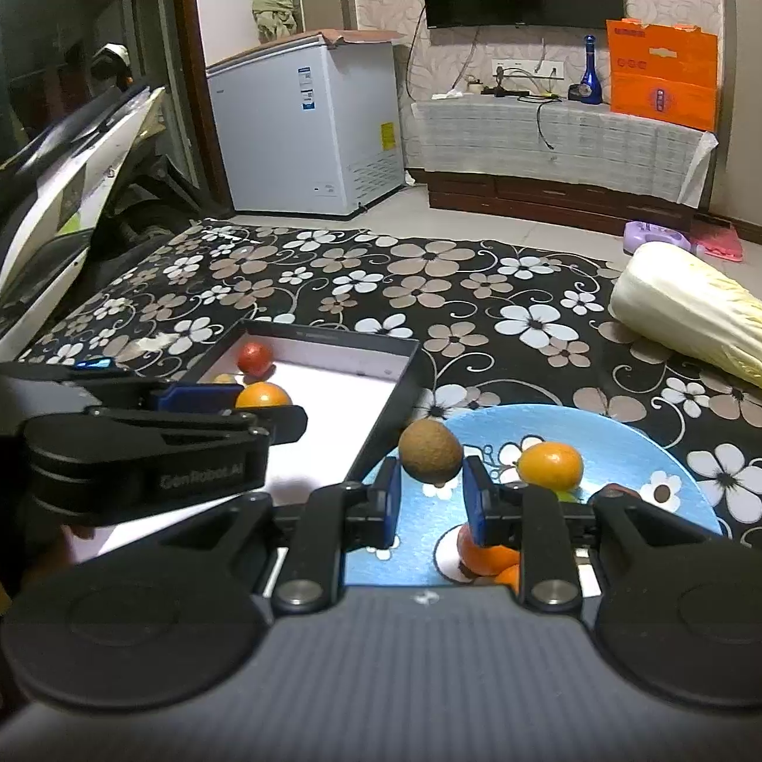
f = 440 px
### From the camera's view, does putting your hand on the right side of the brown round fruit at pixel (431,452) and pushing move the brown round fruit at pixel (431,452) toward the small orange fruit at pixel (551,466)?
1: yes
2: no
2

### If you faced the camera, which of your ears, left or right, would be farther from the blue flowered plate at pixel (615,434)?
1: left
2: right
2

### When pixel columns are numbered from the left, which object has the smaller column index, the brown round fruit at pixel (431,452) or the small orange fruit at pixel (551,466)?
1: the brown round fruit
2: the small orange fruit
1

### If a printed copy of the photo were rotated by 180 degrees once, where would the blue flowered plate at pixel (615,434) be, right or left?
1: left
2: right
1

